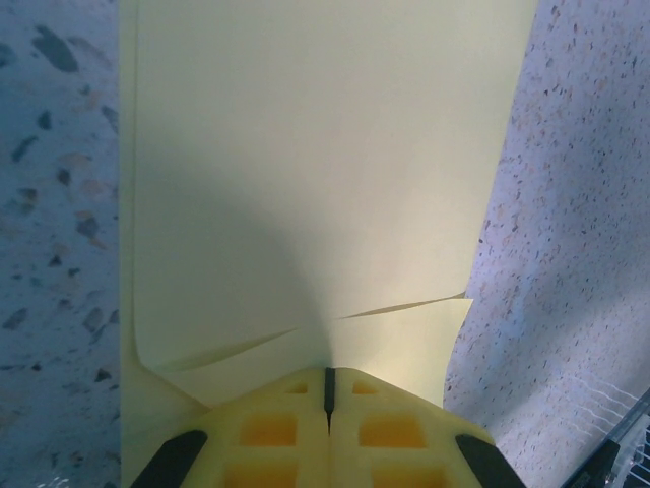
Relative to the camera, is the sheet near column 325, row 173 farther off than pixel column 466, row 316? nope
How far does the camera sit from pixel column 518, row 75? It's 11 cm away.
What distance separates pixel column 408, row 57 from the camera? 8 cm.
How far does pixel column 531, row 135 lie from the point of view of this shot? About 12 cm.
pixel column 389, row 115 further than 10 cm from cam nope
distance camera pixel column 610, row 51 About 14 cm.
